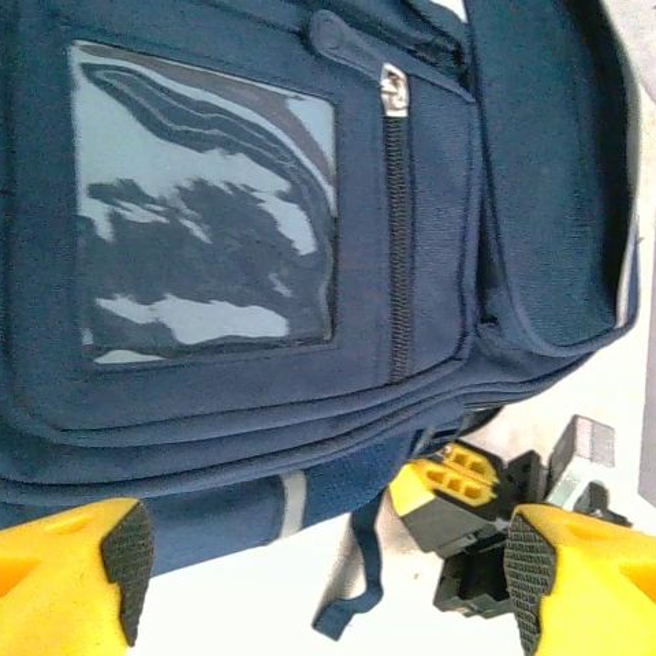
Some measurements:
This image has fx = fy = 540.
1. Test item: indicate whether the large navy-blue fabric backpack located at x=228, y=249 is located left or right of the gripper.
left
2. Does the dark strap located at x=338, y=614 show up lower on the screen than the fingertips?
yes
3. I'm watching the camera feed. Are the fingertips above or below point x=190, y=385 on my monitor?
below
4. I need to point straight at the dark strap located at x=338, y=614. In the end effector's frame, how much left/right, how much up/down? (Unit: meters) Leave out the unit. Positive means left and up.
(-0.006, -0.222)
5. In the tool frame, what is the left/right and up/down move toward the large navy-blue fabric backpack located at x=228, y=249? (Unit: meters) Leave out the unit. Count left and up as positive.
(0.028, 0.026)
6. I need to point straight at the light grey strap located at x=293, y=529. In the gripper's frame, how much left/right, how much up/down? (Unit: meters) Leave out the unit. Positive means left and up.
(0.014, -0.097)
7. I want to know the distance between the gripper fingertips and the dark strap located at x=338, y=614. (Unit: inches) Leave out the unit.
10.4
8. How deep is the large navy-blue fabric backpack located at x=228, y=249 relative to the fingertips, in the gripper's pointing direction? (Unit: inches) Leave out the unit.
3.1
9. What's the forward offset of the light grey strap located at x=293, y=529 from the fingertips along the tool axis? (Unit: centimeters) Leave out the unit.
9.3
